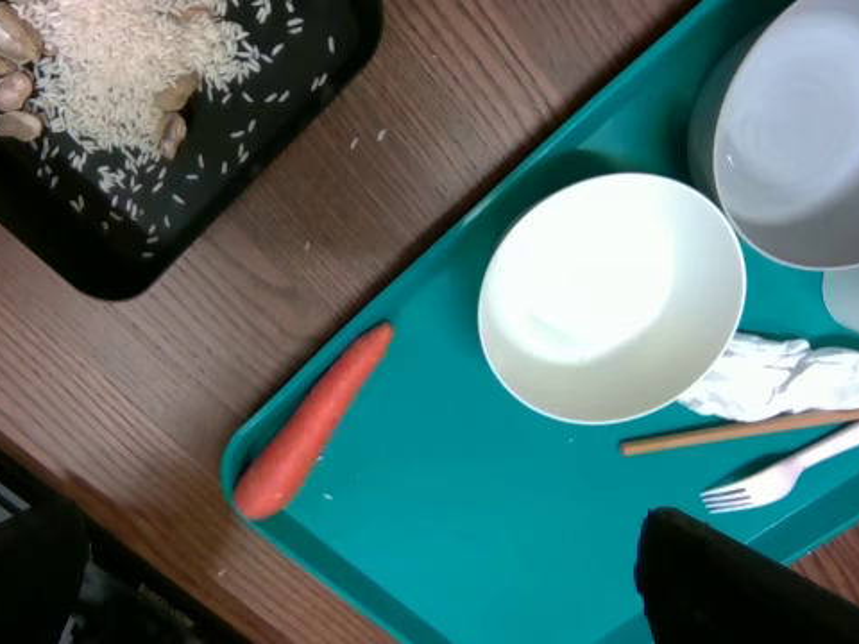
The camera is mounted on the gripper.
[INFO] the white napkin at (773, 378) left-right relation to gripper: Right.
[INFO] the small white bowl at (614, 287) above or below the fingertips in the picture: Above.
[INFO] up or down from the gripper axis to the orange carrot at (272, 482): Down.
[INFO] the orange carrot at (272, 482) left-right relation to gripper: Left.
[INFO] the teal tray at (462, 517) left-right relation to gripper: Right.
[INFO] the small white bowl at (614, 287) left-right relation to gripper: Right.
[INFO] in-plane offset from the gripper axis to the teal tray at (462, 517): Right 2.4 inches, down 7.6 inches.
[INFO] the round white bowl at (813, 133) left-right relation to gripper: Right.
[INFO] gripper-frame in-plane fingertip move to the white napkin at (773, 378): Right 8.7 inches, down 3.5 inches.
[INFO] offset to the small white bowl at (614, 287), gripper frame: Right 5.1 inches, down 1.7 inches, forward 8.1 inches.
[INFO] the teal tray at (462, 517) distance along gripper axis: 7.8 inches.
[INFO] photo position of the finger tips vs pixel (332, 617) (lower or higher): Higher.
